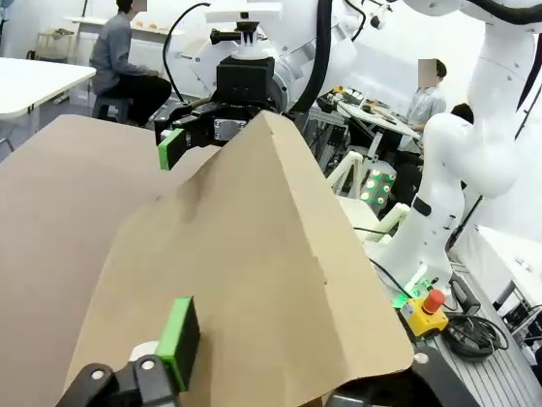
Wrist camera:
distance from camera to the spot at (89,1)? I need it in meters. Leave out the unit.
2.90

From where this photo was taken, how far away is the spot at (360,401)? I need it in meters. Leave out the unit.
0.09

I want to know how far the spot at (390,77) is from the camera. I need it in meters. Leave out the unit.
2.24

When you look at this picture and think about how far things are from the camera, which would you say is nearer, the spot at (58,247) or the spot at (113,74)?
spot at (58,247)

